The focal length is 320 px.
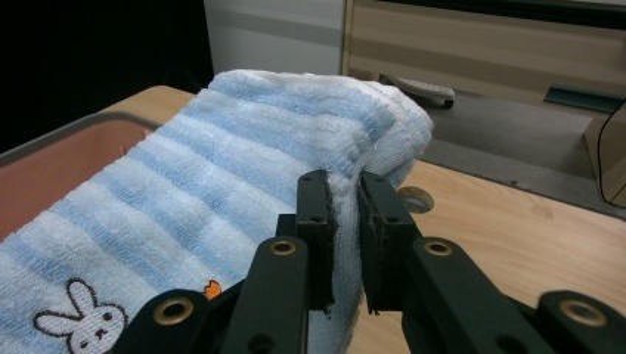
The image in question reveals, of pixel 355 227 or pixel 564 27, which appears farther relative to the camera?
pixel 564 27

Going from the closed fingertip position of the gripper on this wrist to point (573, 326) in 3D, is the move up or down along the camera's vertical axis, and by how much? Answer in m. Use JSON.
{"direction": "down", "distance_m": 0.017}

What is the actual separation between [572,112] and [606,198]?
15.72 inches

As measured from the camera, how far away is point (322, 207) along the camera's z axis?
0.274 ft

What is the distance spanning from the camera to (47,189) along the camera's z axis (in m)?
0.36

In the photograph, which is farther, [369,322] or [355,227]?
[369,322]

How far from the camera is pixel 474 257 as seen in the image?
1.107 feet

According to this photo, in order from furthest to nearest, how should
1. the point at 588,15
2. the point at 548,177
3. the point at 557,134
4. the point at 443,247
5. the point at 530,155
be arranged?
the point at 557,134 → the point at 530,155 → the point at 548,177 → the point at 588,15 → the point at 443,247

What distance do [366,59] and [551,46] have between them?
65.0 cm

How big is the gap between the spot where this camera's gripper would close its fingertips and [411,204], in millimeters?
309

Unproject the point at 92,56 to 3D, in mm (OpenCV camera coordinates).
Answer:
(-869, -474, 1257)

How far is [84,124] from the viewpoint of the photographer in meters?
0.37

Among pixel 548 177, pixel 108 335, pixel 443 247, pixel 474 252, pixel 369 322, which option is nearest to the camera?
pixel 443 247

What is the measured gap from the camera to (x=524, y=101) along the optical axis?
46.70 inches

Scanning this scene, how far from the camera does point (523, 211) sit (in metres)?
0.39

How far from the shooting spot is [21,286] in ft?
0.29

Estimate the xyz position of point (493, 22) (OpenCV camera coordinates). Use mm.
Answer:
(623, -529, 1094)

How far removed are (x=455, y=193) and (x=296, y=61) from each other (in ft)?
4.06

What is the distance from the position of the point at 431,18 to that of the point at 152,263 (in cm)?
132.6

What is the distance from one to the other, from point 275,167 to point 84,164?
36.2cm

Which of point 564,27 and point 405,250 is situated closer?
point 405,250

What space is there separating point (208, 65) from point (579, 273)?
141.8 cm

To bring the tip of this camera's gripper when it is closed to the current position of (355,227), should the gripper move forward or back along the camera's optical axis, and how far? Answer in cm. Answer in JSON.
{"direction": "back", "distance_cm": 1.7}

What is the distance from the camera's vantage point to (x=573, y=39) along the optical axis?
102.3 centimetres

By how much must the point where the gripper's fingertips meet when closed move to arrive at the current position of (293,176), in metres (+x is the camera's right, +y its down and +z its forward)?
(-0.016, -0.007, 0.013)

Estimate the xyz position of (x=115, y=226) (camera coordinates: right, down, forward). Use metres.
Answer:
(-0.067, 0.017, 0.109)

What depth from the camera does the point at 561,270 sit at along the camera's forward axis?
326 mm
